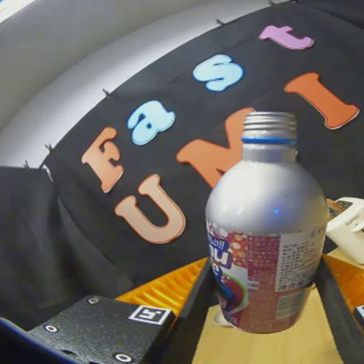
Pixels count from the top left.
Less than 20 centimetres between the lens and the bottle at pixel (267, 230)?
yes

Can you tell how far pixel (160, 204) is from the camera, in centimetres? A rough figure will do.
103 centimetres

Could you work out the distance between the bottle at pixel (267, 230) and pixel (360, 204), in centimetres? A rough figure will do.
49 centimetres

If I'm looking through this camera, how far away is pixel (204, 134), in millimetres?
944 millimetres

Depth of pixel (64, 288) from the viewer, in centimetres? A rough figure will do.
92 centimetres

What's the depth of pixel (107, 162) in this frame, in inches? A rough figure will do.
46 inches

